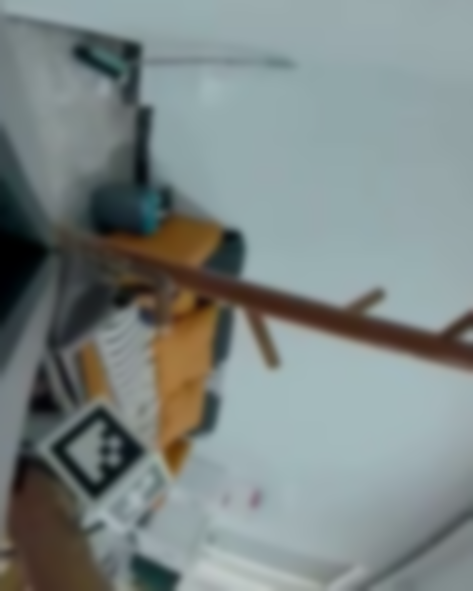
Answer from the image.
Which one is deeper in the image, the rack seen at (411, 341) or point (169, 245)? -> point (169, 245)
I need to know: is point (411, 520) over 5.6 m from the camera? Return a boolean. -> false
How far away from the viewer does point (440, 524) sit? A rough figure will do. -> 2.2 m
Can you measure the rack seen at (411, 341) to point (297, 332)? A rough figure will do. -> 1.4 m
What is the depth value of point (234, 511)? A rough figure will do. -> 2.4 m
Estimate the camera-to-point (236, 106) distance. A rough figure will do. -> 1.2 m
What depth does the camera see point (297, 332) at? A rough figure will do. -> 1.7 m
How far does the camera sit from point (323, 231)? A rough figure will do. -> 1.4 m
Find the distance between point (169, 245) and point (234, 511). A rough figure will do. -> 2.1 m
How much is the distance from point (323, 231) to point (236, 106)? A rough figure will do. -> 0.6 m
